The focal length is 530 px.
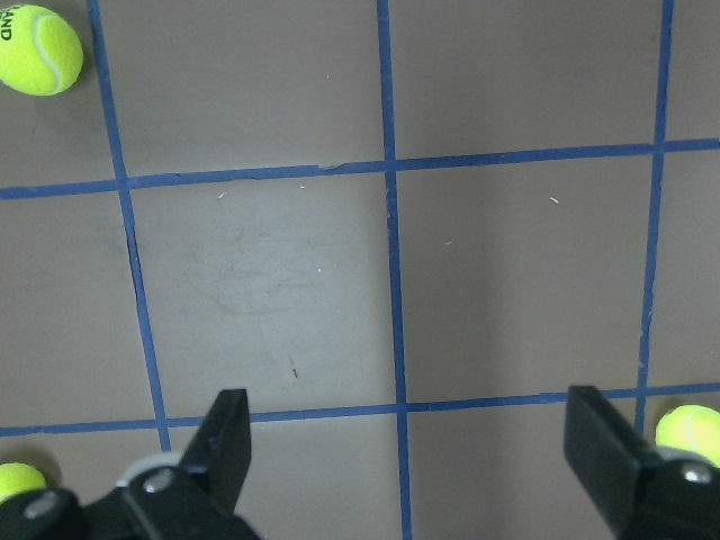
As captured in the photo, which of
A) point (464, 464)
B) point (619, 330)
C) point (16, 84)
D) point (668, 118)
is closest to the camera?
point (16, 84)

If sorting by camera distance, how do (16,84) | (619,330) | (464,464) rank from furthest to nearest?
(464,464) > (619,330) > (16,84)

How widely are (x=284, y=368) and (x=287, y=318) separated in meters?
0.05

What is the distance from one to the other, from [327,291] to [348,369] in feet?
0.27

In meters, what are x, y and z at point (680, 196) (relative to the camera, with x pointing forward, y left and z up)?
(0.478, -0.283, 0.066)

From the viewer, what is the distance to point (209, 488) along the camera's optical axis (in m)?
0.11

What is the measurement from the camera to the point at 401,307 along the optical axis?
49.9cm

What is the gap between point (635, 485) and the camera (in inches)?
4.20

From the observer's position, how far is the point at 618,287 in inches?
19.59

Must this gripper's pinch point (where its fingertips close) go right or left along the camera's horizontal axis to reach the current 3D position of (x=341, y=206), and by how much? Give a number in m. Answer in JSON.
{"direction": "left", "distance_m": 0.037}

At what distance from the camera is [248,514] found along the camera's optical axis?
0.55 m

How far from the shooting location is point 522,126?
1.512ft

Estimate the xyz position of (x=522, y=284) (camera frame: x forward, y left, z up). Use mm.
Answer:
(495, -144, -15)

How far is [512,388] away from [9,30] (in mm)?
517

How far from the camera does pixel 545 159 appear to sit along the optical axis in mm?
468

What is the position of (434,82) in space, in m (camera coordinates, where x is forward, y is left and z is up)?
(0.451, -0.056, 0.159)

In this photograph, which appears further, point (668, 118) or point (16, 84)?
point (668, 118)

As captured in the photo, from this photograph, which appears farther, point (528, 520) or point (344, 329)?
point (528, 520)

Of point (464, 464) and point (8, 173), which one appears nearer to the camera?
point (8, 173)

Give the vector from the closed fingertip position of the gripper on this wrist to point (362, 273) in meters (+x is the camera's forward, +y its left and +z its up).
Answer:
(0.331, 0.017, 0.033)

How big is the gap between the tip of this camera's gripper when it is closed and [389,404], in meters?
0.38

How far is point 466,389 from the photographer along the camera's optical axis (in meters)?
0.52

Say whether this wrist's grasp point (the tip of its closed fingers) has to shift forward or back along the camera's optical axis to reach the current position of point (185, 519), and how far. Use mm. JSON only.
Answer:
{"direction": "back", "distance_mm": 74}

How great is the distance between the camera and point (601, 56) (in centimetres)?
44.8

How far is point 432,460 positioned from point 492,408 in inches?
3.22

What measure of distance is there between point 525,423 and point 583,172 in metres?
0.25

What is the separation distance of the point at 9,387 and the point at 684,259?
65.9 centimetres
